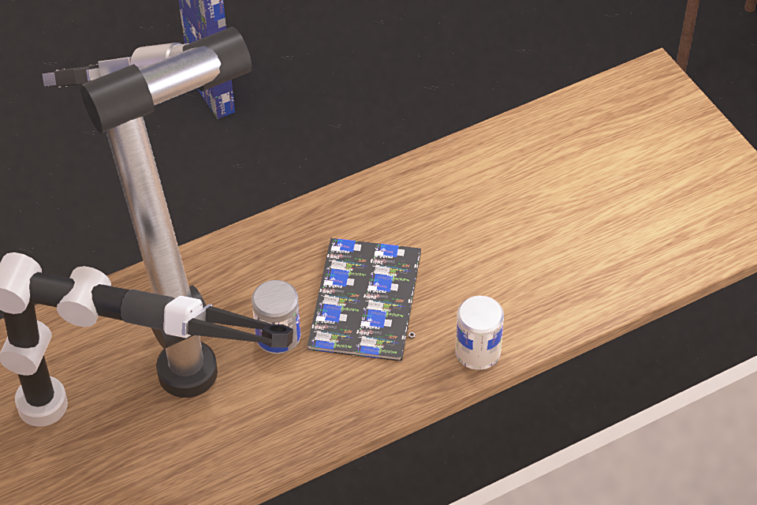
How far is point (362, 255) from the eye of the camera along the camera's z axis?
2876 mm

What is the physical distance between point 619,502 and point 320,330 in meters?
0.647

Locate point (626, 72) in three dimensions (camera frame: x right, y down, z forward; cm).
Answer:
(46.1, -33.4, 315.4)

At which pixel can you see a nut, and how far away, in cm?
[277,335], 236.0 cm

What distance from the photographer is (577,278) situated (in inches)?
112.44

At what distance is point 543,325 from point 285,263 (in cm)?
45.0

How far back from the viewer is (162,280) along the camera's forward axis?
99.90 inches

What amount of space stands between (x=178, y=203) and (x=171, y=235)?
63.59 inches

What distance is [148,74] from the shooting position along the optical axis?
7.849 feet

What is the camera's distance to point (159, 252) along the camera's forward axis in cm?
250.6

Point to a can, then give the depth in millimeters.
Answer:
(277, 310), 2682 millimeters

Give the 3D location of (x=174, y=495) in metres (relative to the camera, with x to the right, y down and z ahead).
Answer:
(-0.313, 0.373, 2.601)

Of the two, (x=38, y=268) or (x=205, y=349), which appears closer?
(x=38, y=268)

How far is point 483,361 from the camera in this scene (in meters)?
2.720

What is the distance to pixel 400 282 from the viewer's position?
283.9cm

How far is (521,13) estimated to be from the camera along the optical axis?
4513mm

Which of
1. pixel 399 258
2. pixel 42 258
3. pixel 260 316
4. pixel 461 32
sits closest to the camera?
pixel 260 316

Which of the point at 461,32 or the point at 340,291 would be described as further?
the point at 461,32

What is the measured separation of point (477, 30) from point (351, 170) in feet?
1.925
